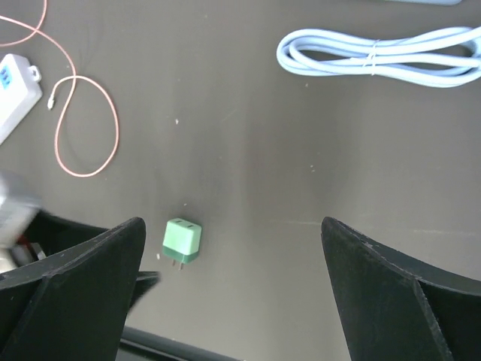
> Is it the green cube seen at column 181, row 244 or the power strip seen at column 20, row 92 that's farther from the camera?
power strip
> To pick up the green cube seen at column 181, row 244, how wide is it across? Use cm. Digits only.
4.5
